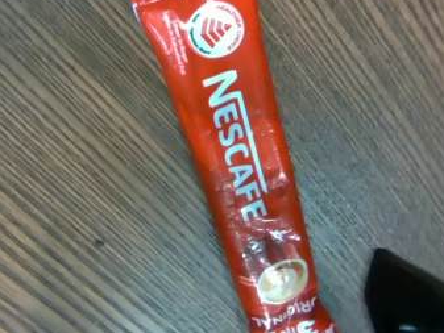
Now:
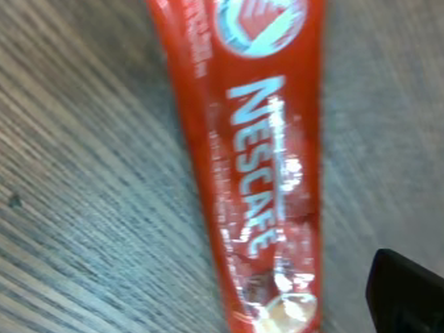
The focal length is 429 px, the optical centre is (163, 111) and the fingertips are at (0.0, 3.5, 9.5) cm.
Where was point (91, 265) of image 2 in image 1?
[159, 301]
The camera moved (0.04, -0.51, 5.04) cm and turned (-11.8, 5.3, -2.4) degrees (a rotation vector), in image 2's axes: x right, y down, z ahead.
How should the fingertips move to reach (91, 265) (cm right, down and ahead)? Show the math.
Same point in image 1: (159, 301)
Lens distortion: small
With the camera's turn undone = (159, 301) rotated by (11.8, -5.3, 2.4) degrees = (115, 202)
Disparity in y = 202 - 265 = -63 px
Pixels from centre = 202 - 111 = 91 px
Depth = (focal length · move down - pixels from centre · move ahead) / disparity = (429 · (-0.51) - 91 · 5.04) / (-63) = (-218.79 - 458.64) / (-63) = -677.43 / (-63) = 10.8 cm
Right of the camera = (x - centre x) · depth / focal length = (91 - 163) · 10.8 / 429 = -1.8 cm
Down from the camera = (y - centre y) · depth / focal length = (265 - 111) · 10.8 / 429 = 3.9 cm
Offset = (right, down, depth) - fingertips = (-1.8, 3.9, 10.8) - (0.0, 3.5, 9.5) = (-1.8, 0.4, 1.3) cm
Between the fingers? maybe
